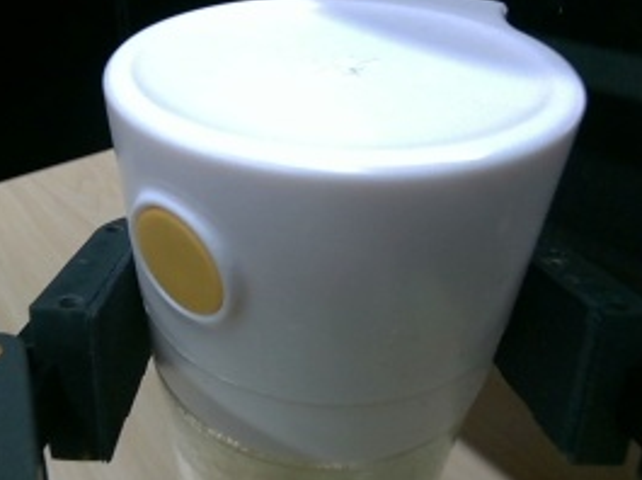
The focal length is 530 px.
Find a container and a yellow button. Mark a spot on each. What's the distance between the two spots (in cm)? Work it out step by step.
Container: pixel (335, 275), depth ≈ 5.8 cm
Yellow button: pixel (178, 258), depth ≈ 6.5 cm
Difference in the image plane ≈ 1.8 cm
Depth difference = 6.5 - 5.8 = 0.7 cm
Total distance = √(difference in the image plane² + depth difference²) = √(1.8² + 0.7²) = 1.9 cm
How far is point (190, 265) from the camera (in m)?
0.064
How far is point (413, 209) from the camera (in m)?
0.054
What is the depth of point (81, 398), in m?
0.072
